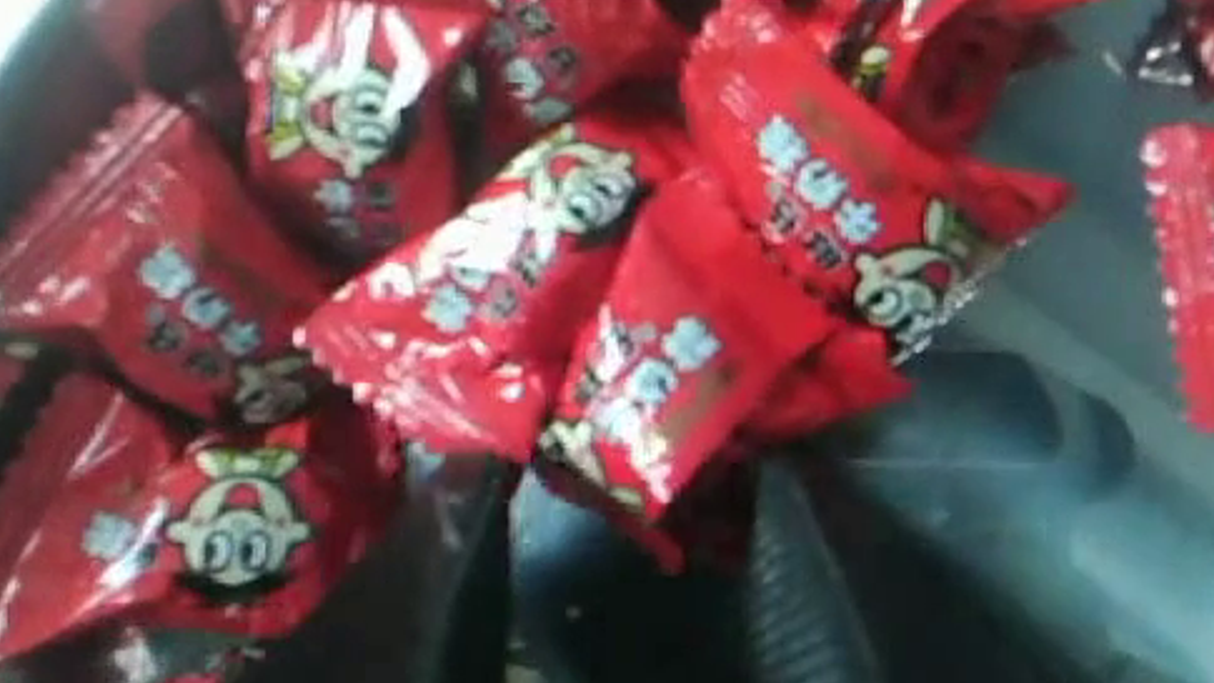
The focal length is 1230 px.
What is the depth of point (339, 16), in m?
0.12
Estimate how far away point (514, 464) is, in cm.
11.3
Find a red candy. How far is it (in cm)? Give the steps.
Location: (141, 261)
Endpoints: (50, 188), (299, 409)
Span in the image = sqrt((299 - 50)**2 + (409 - 188)**2) = 333 px
Physical span ~ 3.3 cm
Depth = focal length * physical span / span in the image = 1230 * 3.3 / 333 = 12.2 cm
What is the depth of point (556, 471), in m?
0.11
